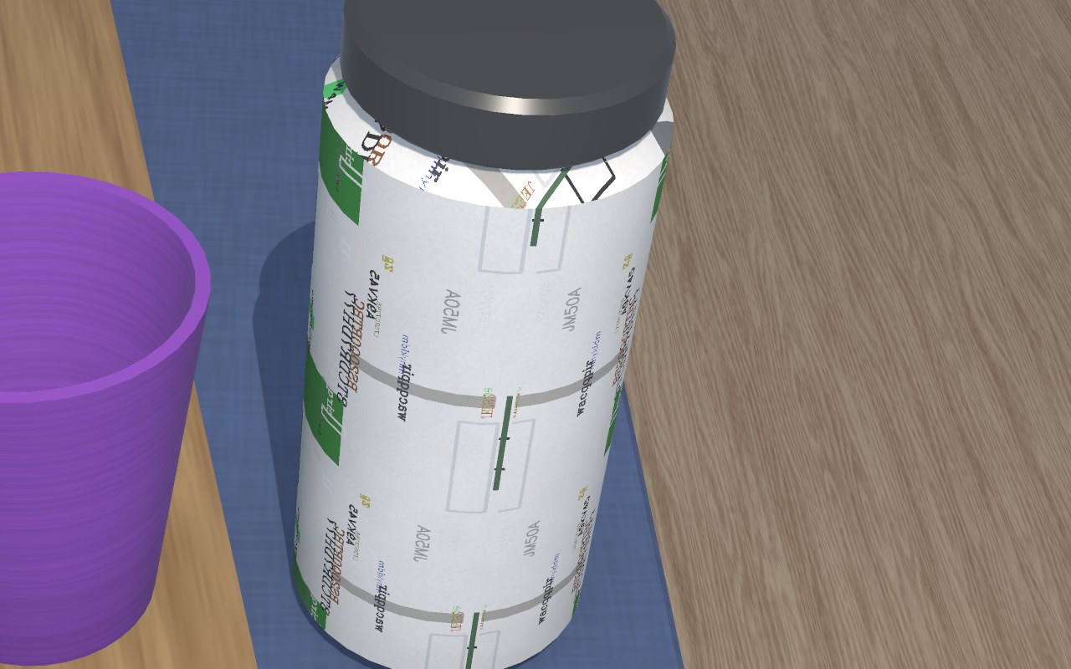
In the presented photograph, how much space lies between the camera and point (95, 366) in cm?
43.8

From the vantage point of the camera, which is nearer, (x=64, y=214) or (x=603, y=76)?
(x=603, y=76)

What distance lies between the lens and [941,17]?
2.51m

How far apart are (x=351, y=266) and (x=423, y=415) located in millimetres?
33

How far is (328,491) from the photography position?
0.41 m

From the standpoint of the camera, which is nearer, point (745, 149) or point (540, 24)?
point (540, 24)

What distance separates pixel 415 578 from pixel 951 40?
85.47 inches

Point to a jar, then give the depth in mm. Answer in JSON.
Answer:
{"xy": [473, 315], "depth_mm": 364}

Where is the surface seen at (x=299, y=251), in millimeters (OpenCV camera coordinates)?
(-65, -23, 547)

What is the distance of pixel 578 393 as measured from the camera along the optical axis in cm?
38.7

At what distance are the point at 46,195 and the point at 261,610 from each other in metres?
0.10

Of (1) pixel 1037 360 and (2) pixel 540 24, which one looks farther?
(1) pixel 1037 360

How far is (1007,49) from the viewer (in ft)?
8.10

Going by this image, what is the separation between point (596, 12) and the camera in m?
0.36

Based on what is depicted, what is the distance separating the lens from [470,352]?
1.214 feet

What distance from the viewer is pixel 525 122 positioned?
1.117 feet

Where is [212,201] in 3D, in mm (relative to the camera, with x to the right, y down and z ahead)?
(-91, -37, 559)

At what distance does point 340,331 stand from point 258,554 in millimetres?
95
